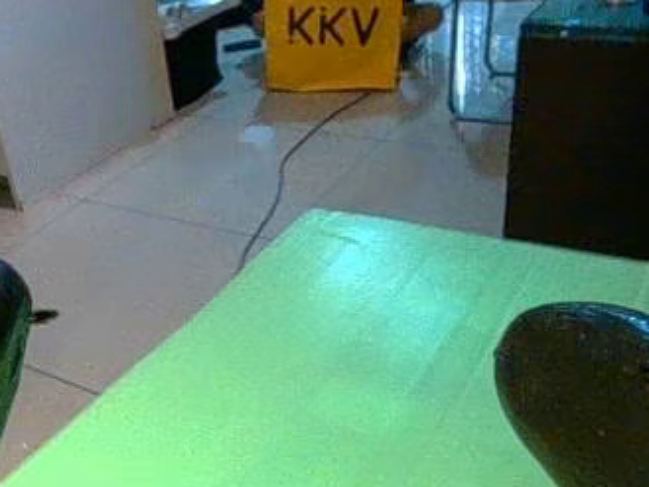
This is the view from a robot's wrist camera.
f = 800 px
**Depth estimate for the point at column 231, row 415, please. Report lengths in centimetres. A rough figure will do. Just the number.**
41

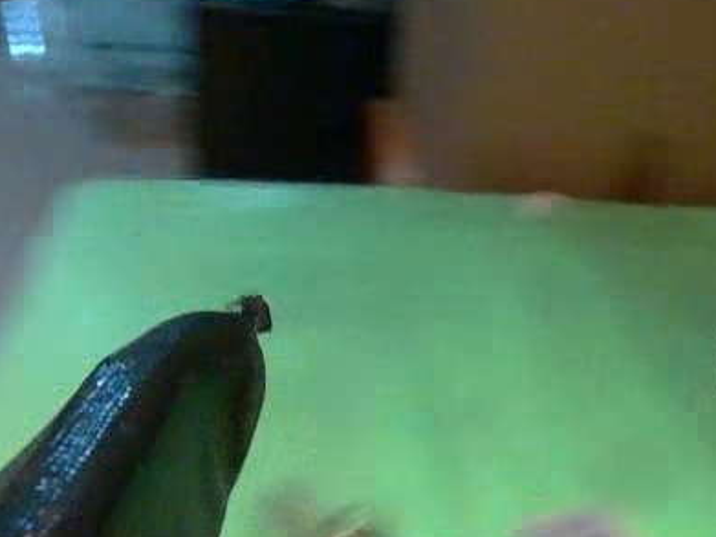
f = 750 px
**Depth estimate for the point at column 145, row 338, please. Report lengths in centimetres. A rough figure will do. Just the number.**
9

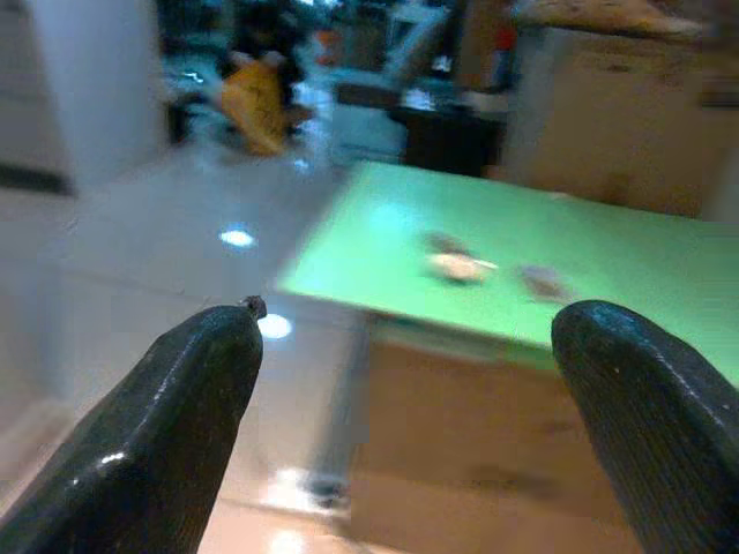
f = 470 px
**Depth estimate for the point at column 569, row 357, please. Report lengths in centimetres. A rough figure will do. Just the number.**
9

